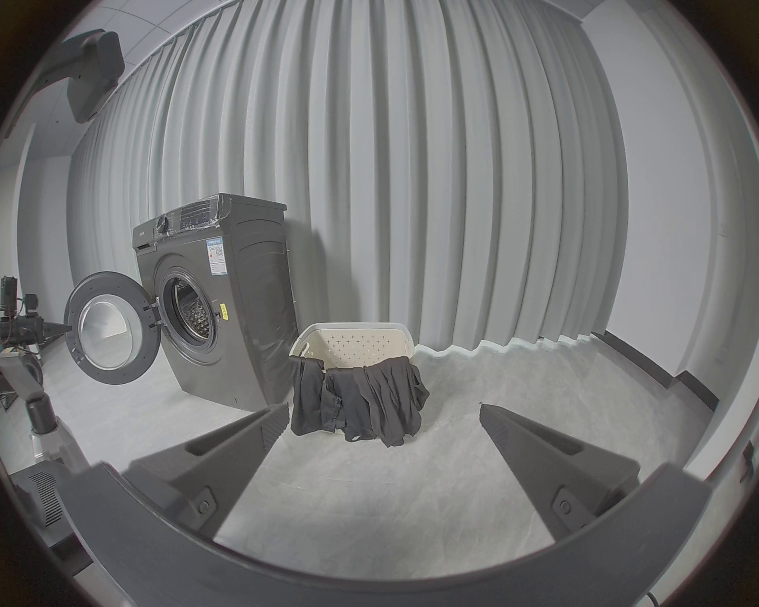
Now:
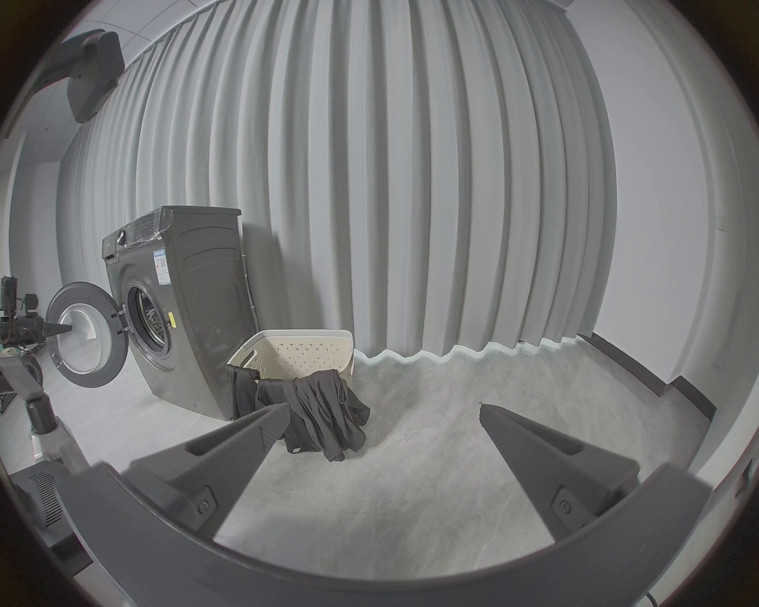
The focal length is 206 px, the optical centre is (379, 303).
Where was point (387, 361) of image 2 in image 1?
[421, 355]
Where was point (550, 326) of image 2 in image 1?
[567, 324]
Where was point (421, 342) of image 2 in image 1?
[452, 337]
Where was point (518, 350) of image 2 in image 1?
[539, 346]
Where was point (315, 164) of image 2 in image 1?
[358, 165]
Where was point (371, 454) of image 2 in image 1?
[423, 439]
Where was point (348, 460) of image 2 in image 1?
[404, 445]
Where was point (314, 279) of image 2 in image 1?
[353, 276]
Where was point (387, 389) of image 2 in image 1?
[426, 380]
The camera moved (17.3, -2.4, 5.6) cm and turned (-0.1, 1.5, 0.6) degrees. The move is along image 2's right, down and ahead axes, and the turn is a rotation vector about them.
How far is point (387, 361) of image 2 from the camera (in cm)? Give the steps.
Same point in image 1: (421, 355)
Lens distortion: small
Corrected for the turn = (421, 355) rotated by (0.1, -1.5, -0.6) degrees = (416, 354)
Parallax in x = 416 - 387 = 29 px
Pixels from centre = 416 - 379 = 37 px
Depth = (focal length * move right - pixels from centre * move ahead) / parallax = (206 * 17.3 - 37 * 5.6) / 29 = (3563.8 - 207.2) / 29 = 3356.6 / 29 = 115.7 cm
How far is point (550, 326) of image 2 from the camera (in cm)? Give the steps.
Same point in image 1: (567, 324)
Lens distortion: too large to triangulate
Depth: about 113.2 cm
